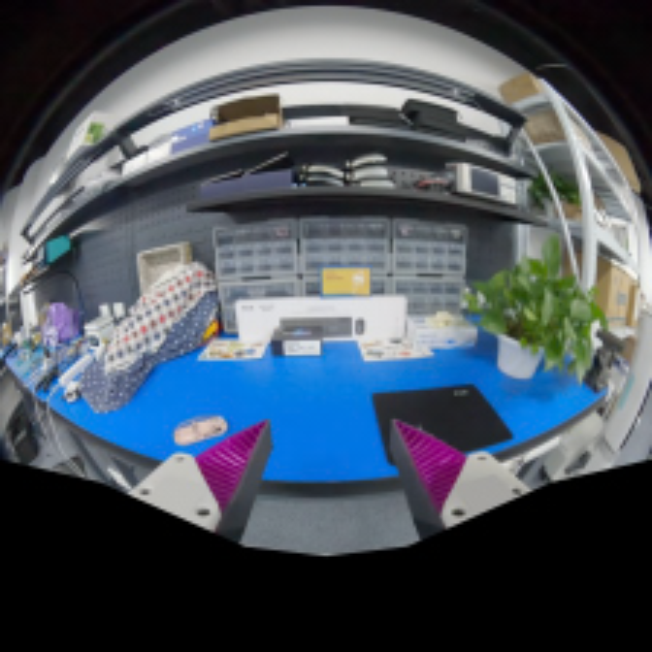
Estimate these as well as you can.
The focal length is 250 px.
At what distance from the camera does the surface at 420,408 appear? Report lengths in cm.
Roughly 47.5 cm from the viewpoint.
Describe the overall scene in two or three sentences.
A workbench stands against a dark pegboard wall, with clear plastic drawer organizers at the back and shelves of boxes and equipment above. On the bench are a leafy green plant in a white pot, a black mat, several boxes and some patterned fabric. Two gripper fingers with magenta ridged inner faces reach in from the bottom of the view.
Pick the farther one: the surface at 205,243 or the potted green plant located at 539,307.
It's the surface at 205,243.
Say how far the potted green plant located at 539,307 is from the surface at 205,243. Report lengths in cm.
Just about 114.4 cm.
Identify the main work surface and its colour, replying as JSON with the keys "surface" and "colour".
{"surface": "workbench top", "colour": "blue"}
